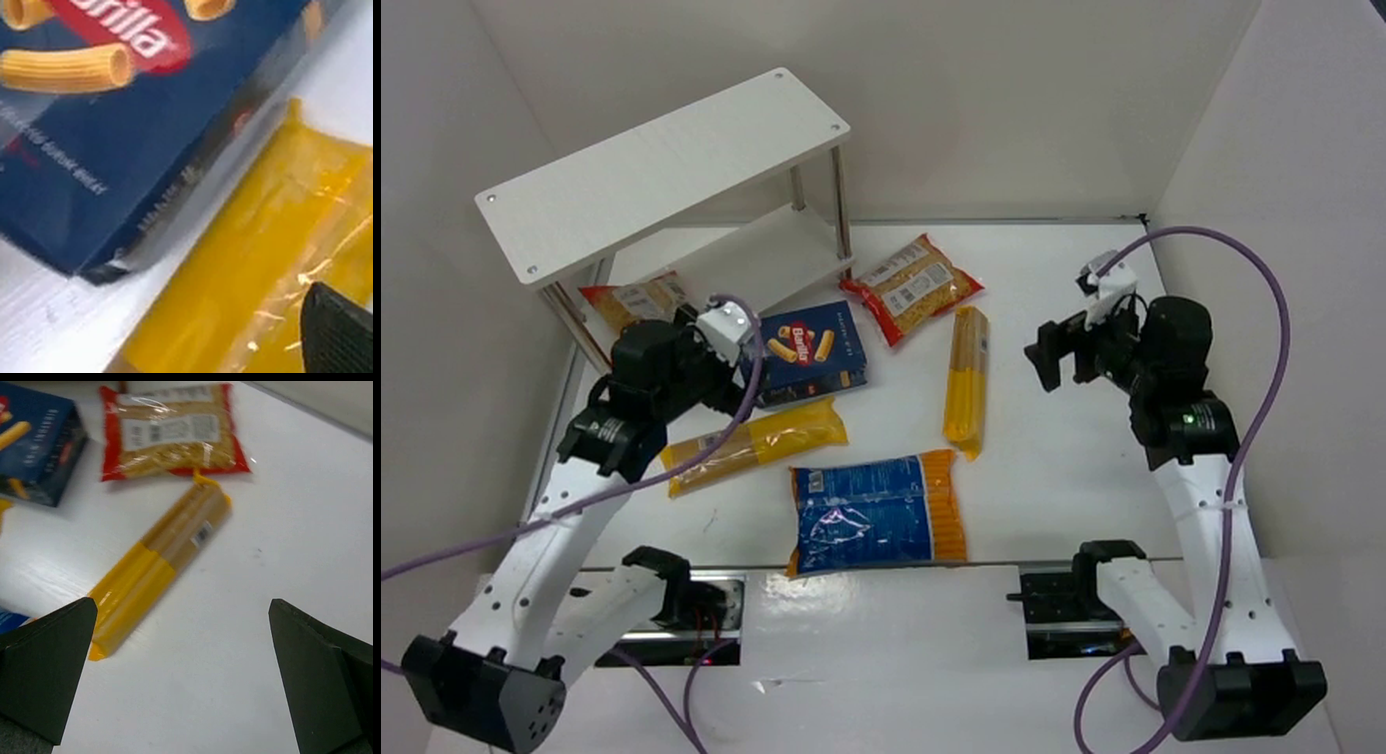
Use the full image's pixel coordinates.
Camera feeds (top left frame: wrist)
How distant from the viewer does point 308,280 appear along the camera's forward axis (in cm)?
32.6

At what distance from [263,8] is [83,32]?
78 mm

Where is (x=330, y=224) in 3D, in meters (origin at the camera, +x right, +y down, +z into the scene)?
(0.063, 0.017, 0.332)

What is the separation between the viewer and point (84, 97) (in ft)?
1.04

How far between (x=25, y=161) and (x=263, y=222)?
0.11 metres

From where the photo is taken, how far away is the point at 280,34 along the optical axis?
1.027ft

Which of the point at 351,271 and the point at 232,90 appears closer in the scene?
the point at 232,90

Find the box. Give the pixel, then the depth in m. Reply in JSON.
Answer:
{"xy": [112, 36], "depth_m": 0.318}

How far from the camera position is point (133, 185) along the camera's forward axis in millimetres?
305

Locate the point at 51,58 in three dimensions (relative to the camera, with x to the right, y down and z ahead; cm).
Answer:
(-6.0, -5.6, 32.1)

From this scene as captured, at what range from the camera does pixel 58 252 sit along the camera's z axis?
30.2cm

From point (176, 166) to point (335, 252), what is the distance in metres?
0.08

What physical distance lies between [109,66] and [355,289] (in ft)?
0.48

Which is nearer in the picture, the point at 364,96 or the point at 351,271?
the point at 351,271

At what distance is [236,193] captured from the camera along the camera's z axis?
351mm

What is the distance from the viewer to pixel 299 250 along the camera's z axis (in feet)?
1.08

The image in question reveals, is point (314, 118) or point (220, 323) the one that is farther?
point (314, 118)

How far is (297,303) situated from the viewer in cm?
32.4
